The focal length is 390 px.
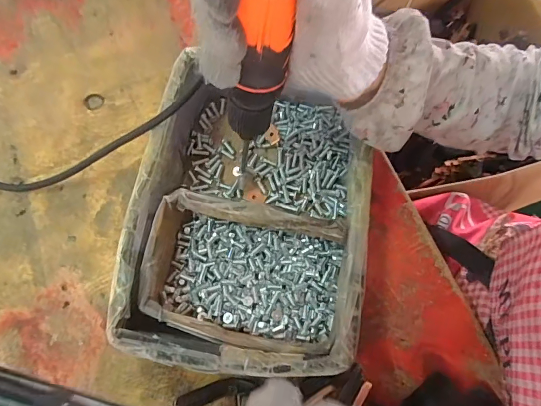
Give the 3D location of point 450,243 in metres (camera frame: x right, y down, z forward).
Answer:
(0.194, 0.044, 0.405)

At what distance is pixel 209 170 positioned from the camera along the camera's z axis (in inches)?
14.38

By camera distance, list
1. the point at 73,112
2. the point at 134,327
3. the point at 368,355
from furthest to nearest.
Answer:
the point at 73,112, the point at 368,355, the point at 134,327

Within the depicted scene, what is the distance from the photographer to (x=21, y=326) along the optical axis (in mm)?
330

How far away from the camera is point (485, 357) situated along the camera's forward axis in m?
0.299

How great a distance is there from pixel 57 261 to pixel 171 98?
17.0cm

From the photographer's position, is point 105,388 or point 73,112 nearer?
point 105,388

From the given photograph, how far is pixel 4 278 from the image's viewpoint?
343 mm

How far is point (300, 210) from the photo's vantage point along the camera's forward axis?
342mm

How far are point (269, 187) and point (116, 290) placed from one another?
0.496ft

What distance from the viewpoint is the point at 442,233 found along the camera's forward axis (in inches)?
16.35

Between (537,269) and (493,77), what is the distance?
0.137 m

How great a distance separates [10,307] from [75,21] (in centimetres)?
30.3

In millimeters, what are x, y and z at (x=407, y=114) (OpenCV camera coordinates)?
(89, -57, 244)

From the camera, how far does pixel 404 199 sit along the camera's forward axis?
35.2 cm

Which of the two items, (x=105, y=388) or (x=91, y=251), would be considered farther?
(x=91, y=251)

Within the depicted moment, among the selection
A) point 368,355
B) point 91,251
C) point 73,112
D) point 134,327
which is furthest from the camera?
point 73,112

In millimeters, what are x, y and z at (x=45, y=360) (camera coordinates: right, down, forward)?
(-178, 125, 322)

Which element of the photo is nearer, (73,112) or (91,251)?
(91,251)

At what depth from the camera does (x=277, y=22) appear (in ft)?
0.631

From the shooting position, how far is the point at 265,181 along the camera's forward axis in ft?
1.171

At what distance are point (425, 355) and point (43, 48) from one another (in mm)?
480

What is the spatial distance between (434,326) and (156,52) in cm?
38.9
